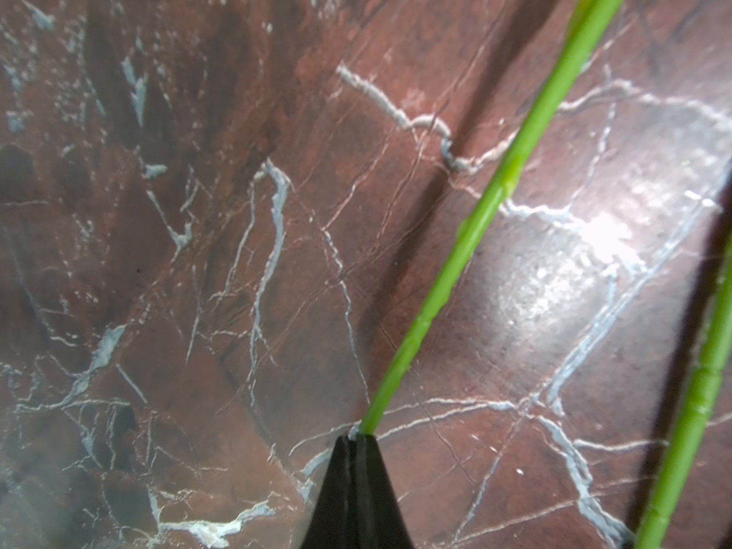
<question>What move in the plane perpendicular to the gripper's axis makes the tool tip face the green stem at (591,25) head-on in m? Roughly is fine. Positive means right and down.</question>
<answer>0.05, -0.10</answer>
